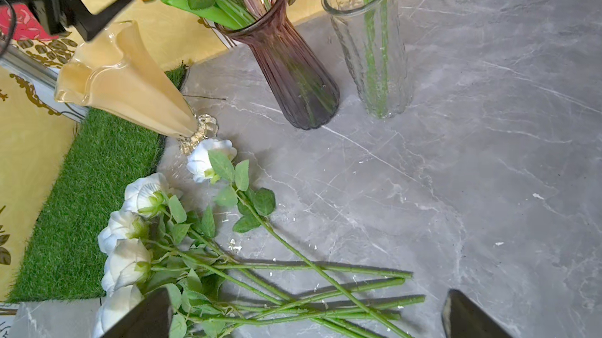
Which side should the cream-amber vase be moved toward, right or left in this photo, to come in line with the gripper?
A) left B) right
B
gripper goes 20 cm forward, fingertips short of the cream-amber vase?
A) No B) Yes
B
